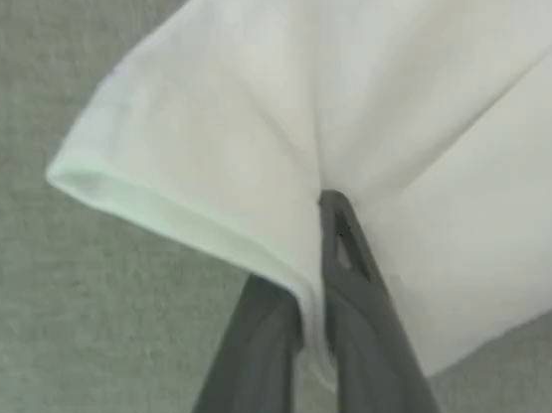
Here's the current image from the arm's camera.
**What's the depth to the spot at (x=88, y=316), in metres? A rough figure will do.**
Roughly 0.14 metres.

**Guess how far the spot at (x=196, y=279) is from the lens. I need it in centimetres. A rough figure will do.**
Roughly 14 centimetres.

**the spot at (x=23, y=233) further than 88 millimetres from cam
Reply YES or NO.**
YES.

